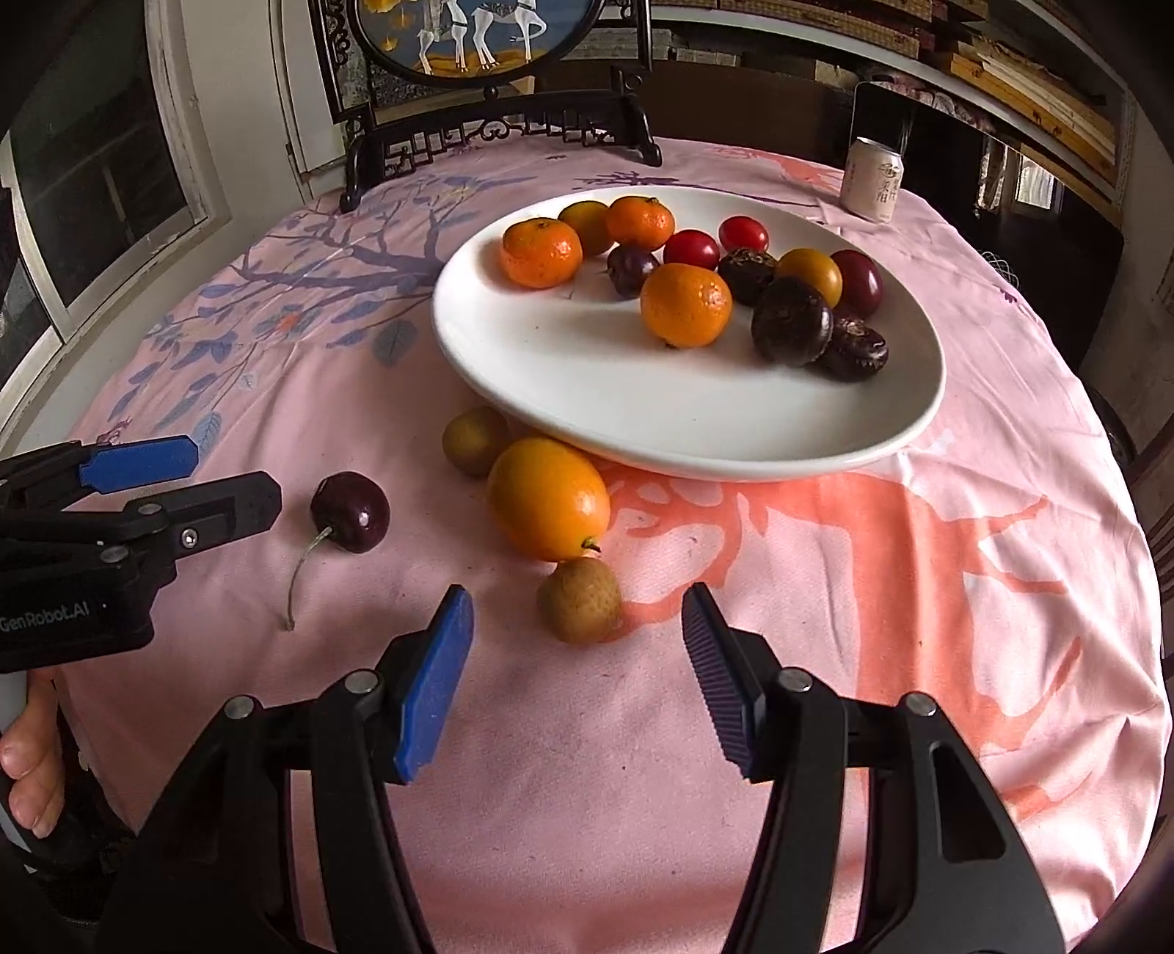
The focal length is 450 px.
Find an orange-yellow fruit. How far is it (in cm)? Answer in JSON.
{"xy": [548, 494], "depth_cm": 12.7}
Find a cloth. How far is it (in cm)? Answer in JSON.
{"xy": [540, 849], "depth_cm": 9.0}
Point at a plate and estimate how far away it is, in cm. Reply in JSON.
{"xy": [569, 359], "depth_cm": 19.6}
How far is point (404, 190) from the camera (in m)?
0.422
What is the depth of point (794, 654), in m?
0.121
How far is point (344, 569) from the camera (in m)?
0.144
